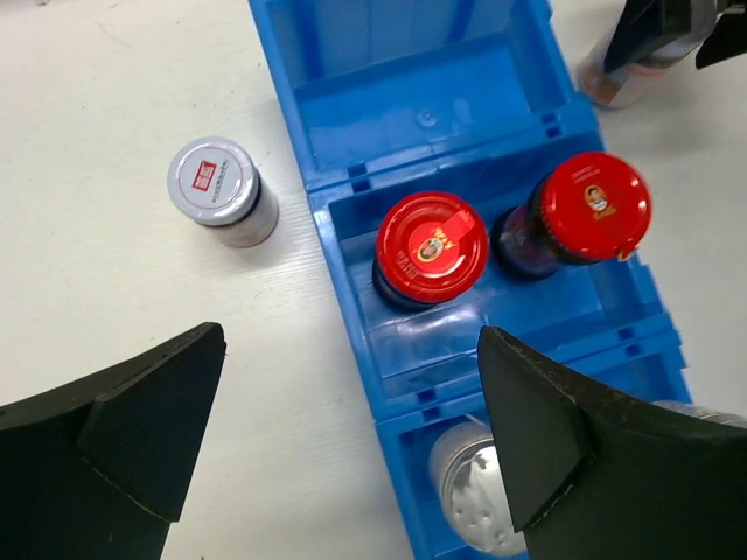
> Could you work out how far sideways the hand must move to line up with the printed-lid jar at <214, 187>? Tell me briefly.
Approximately 100 millimeters to the left.
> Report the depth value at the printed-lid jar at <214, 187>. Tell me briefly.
Approximately 316 millimeters.
